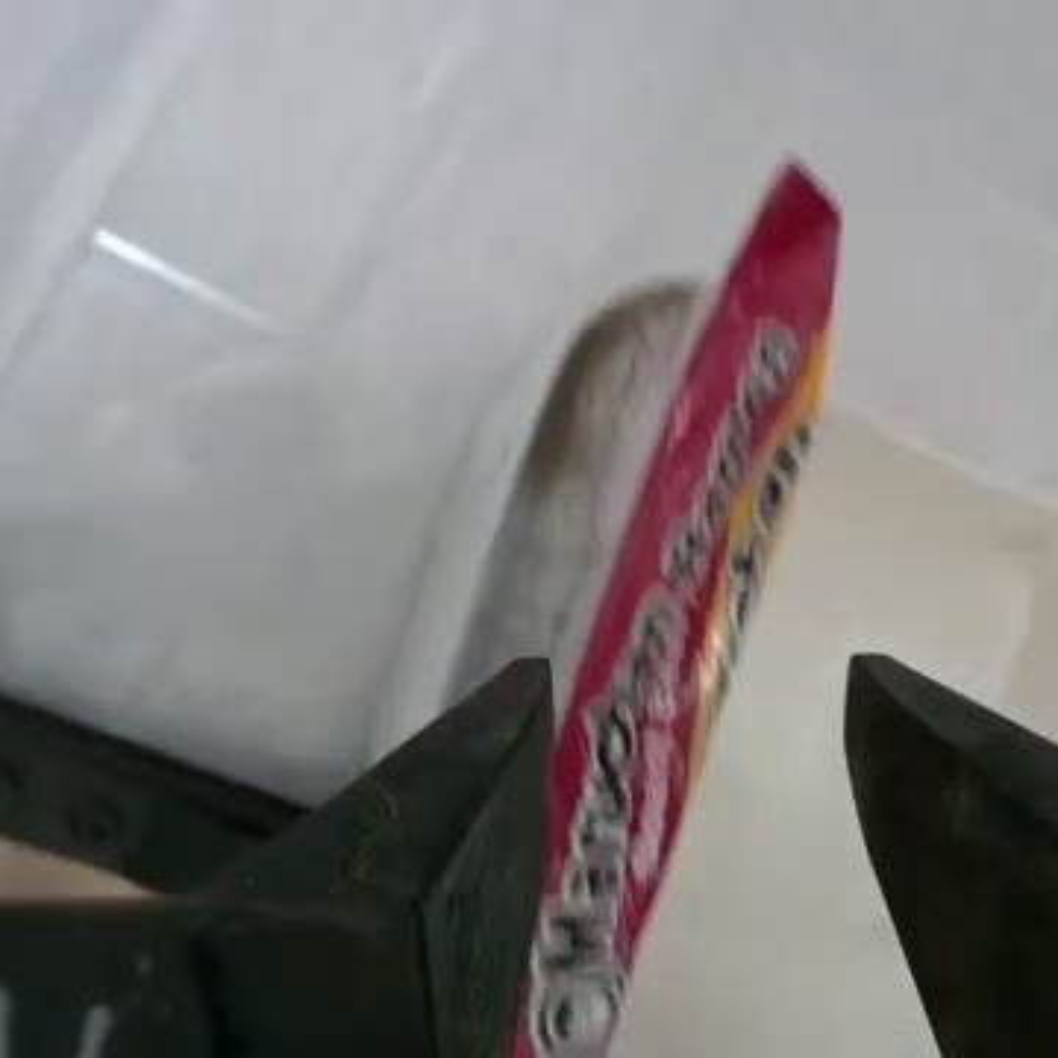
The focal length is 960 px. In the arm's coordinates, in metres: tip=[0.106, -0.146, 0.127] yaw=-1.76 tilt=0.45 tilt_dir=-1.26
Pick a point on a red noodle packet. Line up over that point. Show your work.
Red noodle packet: at (683, 615)
Where the gripper would land: (613, 646)
Error right in the picture ≈ 0.010 m
Error up in the picture ≈ 0.004 m
Picture right, in the arm's axes = (cos(yaw), sin(yaw)) = (cos(-1.76), sin(-1.76)) = (-0.188, -0.982)
Picture up, in the arm's axes = (-sin(yaw), cos(yaw)) = (0.982, -0.188)
Move = error right × picture right + error up × picture up = 0.010 × (-0.188, -0.982) + 0.004 × (0.982, -0.188) = (0.002, -0.011) m
New position = tip + move = (0.106, -0.146) + (0.002, -0.011) = (0.108, -0.157) m
Length of the move = √(0.002² + (-0.011)²) = 0.011 m
Lined up before the move (within 0.02 m)? 0.011 < 0.02, so yes
